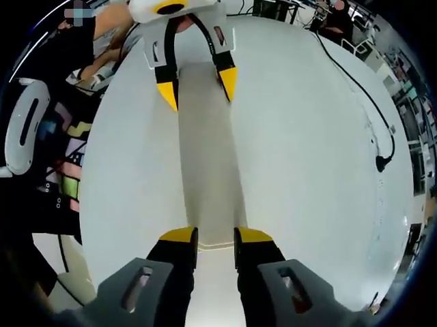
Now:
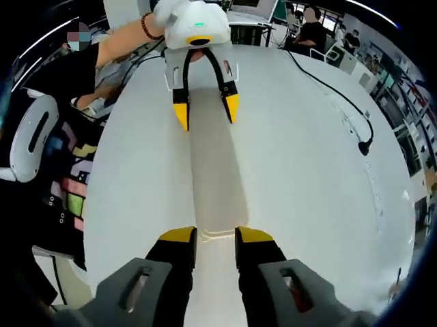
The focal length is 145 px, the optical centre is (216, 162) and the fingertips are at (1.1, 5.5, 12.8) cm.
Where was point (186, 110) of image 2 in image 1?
[173, 89]
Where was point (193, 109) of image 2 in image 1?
[183, 87]
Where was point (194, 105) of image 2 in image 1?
[185, 83]
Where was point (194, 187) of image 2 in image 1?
[183, 177]
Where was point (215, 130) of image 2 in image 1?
[209, 110]
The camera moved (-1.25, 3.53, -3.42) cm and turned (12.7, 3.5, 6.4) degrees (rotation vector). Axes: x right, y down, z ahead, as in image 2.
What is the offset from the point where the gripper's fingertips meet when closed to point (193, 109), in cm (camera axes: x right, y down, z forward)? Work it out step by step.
Match in image 1: (183, 87)
Lens distortion: too large to triangulate
Depth ≈ 22.4 cm
Right of the camera ≈ -3.8 cm
Down from the camera ≈ -8.8 cm
From the fingertips = (right, down, depth) - fingertips = (-3.8, -8.8, 22.4) - (1.1, 5.5, 12.8) = (-4.9, -14.3, 9.6) cm
Would closing now pinch that exact spot? no
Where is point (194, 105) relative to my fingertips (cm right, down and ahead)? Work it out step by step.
Match in image 1: (185, 83)
Lens distortion: too large to triangulate
Depth ≈ 22.8 cm
Right of the camera ≈ -3.6 cm
Down from the camera ≈ -9.6 cm
From the fingertips = (right, down, depth) - fingertips = (-3.6, -9.6, 22.8) - (1.1, 5.5, 12.8) = (-4.7, -15.1, 10.0) cm
Would closing now pinch that exact spot? no
